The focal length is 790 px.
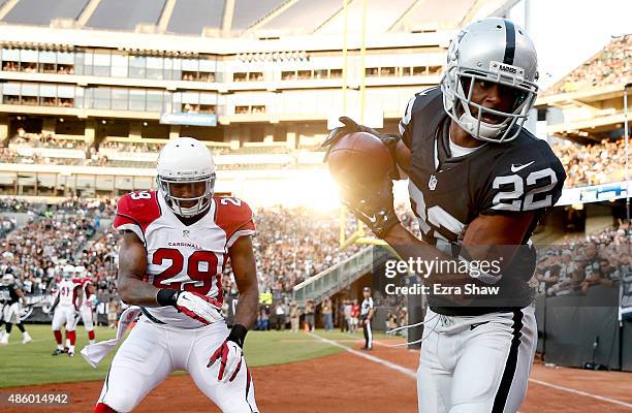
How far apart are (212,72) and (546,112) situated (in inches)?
1012

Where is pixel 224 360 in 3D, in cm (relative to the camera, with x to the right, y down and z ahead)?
(-46, 78, 396)

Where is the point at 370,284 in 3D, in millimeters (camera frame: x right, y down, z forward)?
(2098, 3016, 30422)

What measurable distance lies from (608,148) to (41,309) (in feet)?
65.5

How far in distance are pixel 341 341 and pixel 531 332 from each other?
17.0m

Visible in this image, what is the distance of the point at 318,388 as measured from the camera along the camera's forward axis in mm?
9938

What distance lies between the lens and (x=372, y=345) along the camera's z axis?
1748 cm

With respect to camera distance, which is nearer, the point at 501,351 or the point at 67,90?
the point at 501,351

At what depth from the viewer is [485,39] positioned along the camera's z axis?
9.11ft

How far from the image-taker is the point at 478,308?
9.77ft

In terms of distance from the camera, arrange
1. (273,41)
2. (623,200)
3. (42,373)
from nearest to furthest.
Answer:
(42,373) → (623,200) → (273,41)

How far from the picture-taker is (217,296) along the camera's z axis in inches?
177

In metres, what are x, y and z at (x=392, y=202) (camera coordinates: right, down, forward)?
(0.31, -0.01, 3.13)

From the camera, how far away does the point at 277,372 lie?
1188 centimetres

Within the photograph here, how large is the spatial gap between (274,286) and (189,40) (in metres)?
27.3

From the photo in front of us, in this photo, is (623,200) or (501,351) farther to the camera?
(623,200)

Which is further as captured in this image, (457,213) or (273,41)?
(273,41)

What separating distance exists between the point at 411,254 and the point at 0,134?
51212 millimetres

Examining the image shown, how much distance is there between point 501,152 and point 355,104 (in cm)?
4481

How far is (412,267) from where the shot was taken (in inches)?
119

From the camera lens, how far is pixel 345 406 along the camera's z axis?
8.47m

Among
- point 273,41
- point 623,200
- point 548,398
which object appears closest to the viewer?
point 548,398

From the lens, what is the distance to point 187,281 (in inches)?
173
